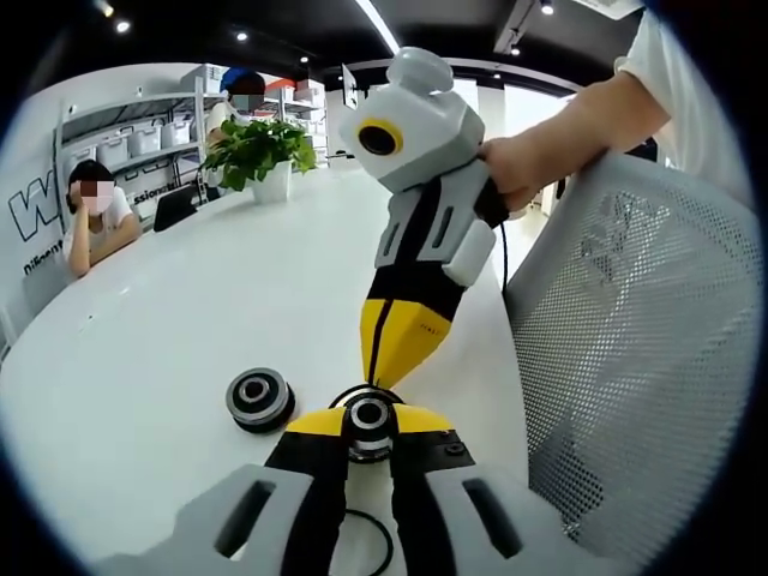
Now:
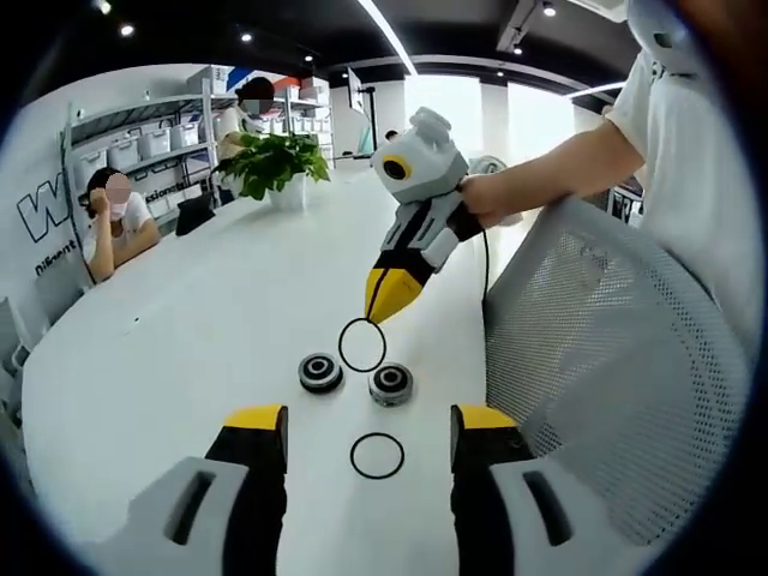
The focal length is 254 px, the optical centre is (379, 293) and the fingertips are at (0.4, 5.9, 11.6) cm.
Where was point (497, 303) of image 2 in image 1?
[522, 293]
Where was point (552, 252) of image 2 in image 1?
[593, 221]
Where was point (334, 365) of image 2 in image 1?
[279, 390]
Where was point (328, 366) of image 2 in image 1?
[269, 391]
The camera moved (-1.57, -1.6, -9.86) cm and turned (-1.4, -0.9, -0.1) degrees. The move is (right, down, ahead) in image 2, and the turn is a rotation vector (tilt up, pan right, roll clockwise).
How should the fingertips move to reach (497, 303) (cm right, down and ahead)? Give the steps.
Same point in image 1: (522, 293)
Lens distortion: too large to triangulate
Estimated depth ≈ 32.5 cm
Right of the camera ≈ 16.3 cm
Down from the camera ≈ 1.4 cm
From the fingertips = (right, down, depth) - fingertips = (16.3, 1.4, 32.5) - (0.4, 5.9, 11.6) = (15.9, -4.5, 20.9) cm
Would closing now pinch that exact spot? no
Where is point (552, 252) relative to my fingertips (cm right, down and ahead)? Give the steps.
Same point in image 1: (593, 221)
Lens distortion: too large to triangulate
Estimated depth ≈ 24.4 cm
Right of the camera ≈ 20.2 cm
Down from the camera ≈ -4.7 cm
From the fingertips = (right, down, depth) - fingertips = (20.2, -4.7, 24.4) - (0.4, 5.9, 11.6) = (19.8, -10.6, 12.8) cm
Would closing now pinch that exact spot? no
